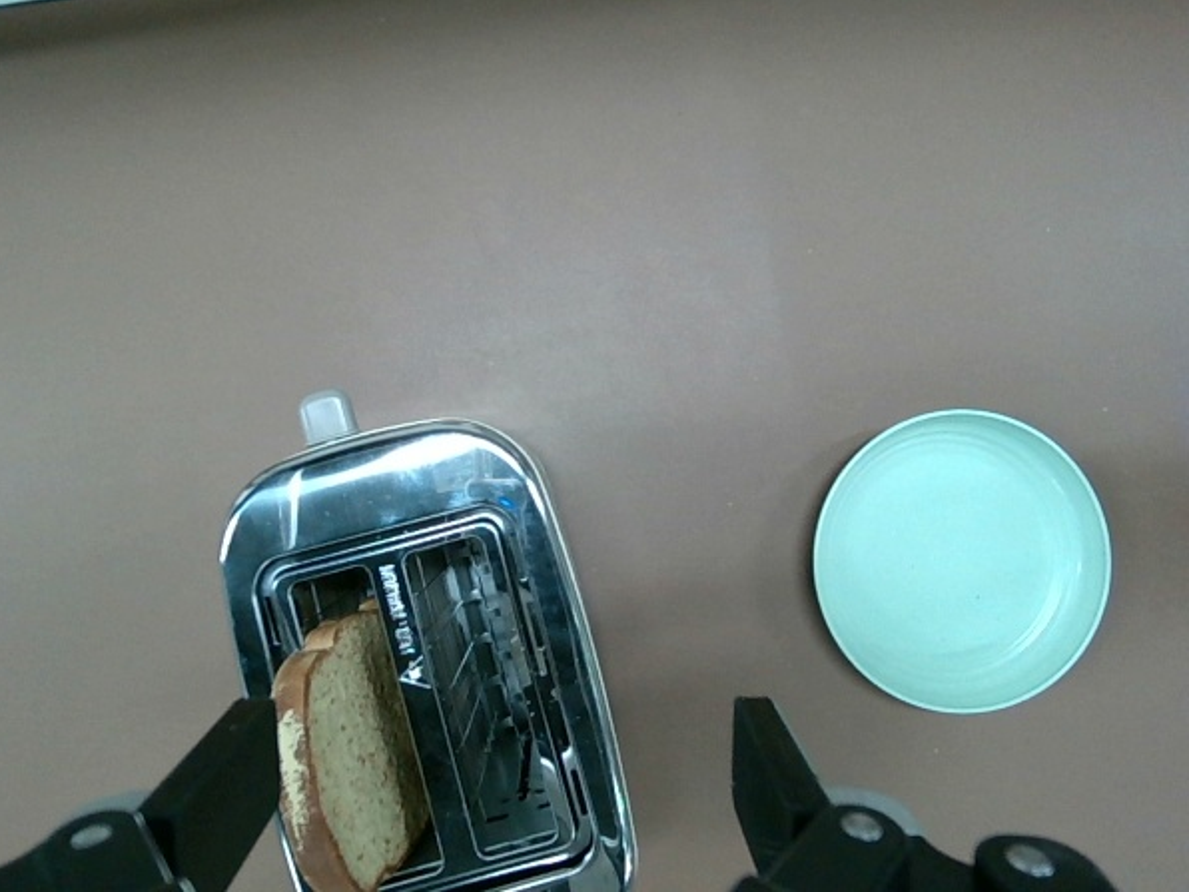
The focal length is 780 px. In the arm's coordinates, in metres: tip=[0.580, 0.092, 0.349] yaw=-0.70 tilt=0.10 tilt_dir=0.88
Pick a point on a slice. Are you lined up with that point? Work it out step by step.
Slice: pixel (354, 797)
Spot straight below the gripper: (535, 570)
Offset right in the image ~ -0.074 m
Offset up in the image ~ -0.086 m
Image right, in the arm's axes = (cos(yaw), sin(yaw)) = (cos(-0.70), sin(-0.70)) = (0.765, -0.644)
Image up, in the arm's axes = (-sin(yaw), cos(yaw)) = (0.644, 0.765)
Move = offset right * image right + offset up * image up = -0.074 * (0.765, -0.644) + (-0.086) * (0.644, 0.765) = (-0.112, -0.018) m
Target = tip + move = (0.580, 0.092) + (-0.112, -0.018) = (0.468, 0.074) m
Length of the move = sqrt((-0.112)**2 + (-0.018)**2) = 0.113 m
Lined up (within 0.02 m)? 0.113 >= 0.02, so no
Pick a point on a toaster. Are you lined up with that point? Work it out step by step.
Toaster: pixel (419, 517)
Spot straight below the gripper: (535, 570)
Offset right in the image ~ -0.050 m
Offset up in the image ~ 0.024 m
Image right, in the arm's axes = (cos(yaw), sin(yaw)) = (cos(-0.70), sin(-0.70)) = (0.765, -0.644)
Image up, in the arm's axes = (-sin(yaw), cos(yaw)) = (0.644, 0.765)
Move = offset right * image right + offset up * image up = -0.050 * (0.765, -0.644) + 0.024 * (0.644, 0.765) = (-0.023, 0.051) m
Target = tip + move = (0.580, 0.092) + (-0.023, 0.051) = (0.557, 0.143) m
Length of the move = sqrt((-0.023)**2 + 0.051**2) = 0.056 m
Lined up (within 0.02 m)? 0.056 >= 0.02, so no
